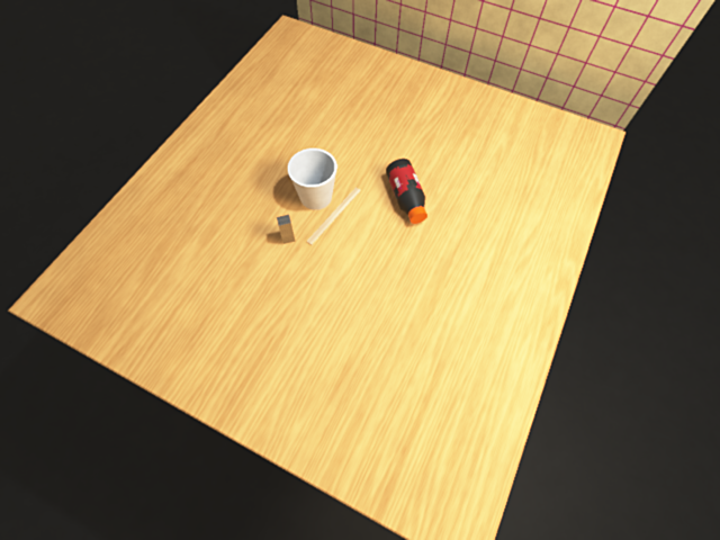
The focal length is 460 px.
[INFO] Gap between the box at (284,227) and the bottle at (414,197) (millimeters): 185 millimetres
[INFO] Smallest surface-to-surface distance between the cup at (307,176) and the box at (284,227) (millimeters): 47 millimetres
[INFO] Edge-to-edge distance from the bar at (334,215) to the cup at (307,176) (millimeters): 17 millimetres
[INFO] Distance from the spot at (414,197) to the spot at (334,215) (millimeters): 141 millimetres
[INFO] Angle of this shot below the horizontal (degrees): 62°
